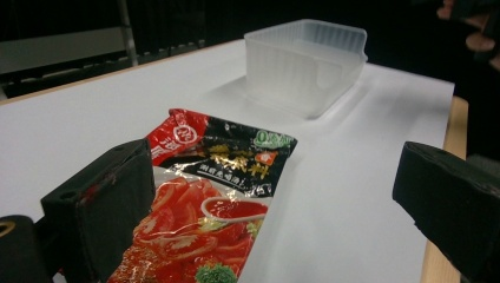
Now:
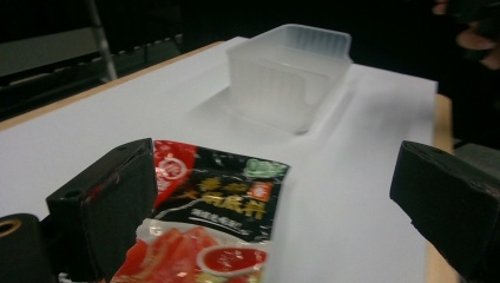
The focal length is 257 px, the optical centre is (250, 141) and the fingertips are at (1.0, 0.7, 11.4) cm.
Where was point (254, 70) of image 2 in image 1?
[269, 53]
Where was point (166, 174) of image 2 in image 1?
[179, 138]
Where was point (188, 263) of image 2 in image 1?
[192, 207]
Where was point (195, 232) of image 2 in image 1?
[201, 183]
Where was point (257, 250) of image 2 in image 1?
[258, 203]
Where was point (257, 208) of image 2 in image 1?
[262, 170]
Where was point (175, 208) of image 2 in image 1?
[185, 163]
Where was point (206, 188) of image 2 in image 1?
[216, 150]
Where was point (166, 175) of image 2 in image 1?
[179, 139]
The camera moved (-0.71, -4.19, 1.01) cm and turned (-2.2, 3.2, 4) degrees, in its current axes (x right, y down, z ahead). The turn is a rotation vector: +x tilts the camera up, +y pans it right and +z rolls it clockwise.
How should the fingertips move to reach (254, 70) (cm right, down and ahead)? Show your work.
Same point in image 1: (269, 53)
Lens distortion: small
Without the rotation = (269, 53) rotated by (2.2, -3.2, -4) degrees = (248, 41)
Parallax in y = 41 − 70 = -29 px
Pixels from centre = 41 − 141 = -100 px
Depth = (focal length × move down − pixels from centre × move ahead) ÷ parallax = (257 × (-4.19) − (-100) × 1.01) ÷ (-29) = (-1076.83 − (-101)) ÷ (-29) = -975.83 ÷ (-29) = 33.6 cm
Right of the camera ≈ 0.5 cm
Down from the camera ≈ -9.4 cm
From the fingertips = (right, down, depth) − fingertips = (0.5, -9.4, 33.6) − (1.0, 0.7, 11.4) = (-0.5, -10.1, 22.2) cm
Is that point where the fingertips would close? no
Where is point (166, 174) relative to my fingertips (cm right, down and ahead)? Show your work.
Same point in image 1: (179, 138)
Lens distortion: small
Without the rotation = (179, 138) rotated by (2.2, -3.2, -4) degrees = (163, 134)
Parallax in y = 134 − 174 = -40 px
Pixels from centre = 134 − 141 = -7 px
Depth = (focal length × move down − pixels from centre × move ahead) ÷ parallax = (257 × (-4.19) − (-7) × 1.01) ÷ (-40) = (-1076.83 − (-7.07)) ÷ (-40) = -1069.76 ÷ (-40) = 26.7 cm
Right of the camera = (x − centre x) × depth ÷ focal length = (166 − 250) × 26.7 ÷ 257 = -8.7 cm
Down from the camera = (y − centre y) × depth ÷ focal length = (174 − 141) × 26.7 ÷ 257 = 3.4 cm
From the fingertips = (right, down, depth) − fingertips = (-8.7, 3.4, 26.7) − (1.0, 0.7, 11.4) = (-9.7, 2.7, 15.3) cm
Is that point where the fingertips would close? no
